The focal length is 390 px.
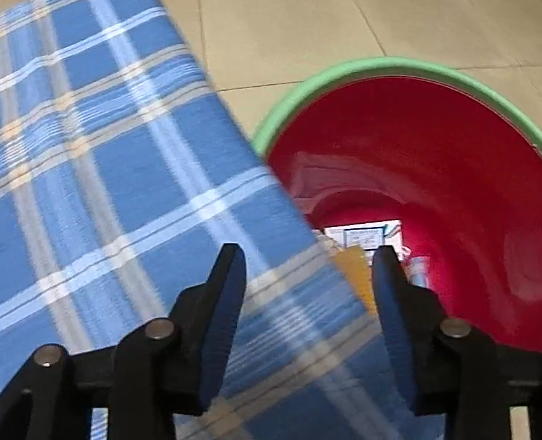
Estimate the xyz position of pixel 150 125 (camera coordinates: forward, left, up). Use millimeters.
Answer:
(198, 65, 48)

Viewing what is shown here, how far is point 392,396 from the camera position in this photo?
0.15 m

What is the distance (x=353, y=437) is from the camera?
0.14 m

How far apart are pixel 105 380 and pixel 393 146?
1.027ft

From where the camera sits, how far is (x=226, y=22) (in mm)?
1017

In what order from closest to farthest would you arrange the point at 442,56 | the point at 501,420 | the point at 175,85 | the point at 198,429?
1. the point at 501,420
2. the point at 198,429
3. the point at 175,85
4. the point at 442,56

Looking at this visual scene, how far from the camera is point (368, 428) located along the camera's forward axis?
14.2cm

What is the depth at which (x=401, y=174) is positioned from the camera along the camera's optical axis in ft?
1.24

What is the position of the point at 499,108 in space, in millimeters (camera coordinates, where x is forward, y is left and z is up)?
(250, -173, 80)

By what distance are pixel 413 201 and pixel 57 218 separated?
1.175 ft

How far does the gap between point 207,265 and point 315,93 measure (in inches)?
5.59

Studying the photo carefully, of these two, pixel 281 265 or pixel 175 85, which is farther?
pixel 175 85

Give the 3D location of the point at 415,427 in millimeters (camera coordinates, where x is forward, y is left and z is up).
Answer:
(141, -57, -91)

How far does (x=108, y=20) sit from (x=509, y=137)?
1.039 ft

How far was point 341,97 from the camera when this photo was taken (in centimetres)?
26.4

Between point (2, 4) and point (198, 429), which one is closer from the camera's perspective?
point (198, 429)

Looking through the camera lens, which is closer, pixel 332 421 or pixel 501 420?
pixel 501 420

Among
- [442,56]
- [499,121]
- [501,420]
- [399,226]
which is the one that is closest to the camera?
[501,420]

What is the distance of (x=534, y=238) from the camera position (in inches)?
10.35

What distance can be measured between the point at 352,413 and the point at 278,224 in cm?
9.0

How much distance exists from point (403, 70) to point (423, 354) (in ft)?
0.78

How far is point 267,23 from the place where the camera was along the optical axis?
102.0cm

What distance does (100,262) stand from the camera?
0.550ft
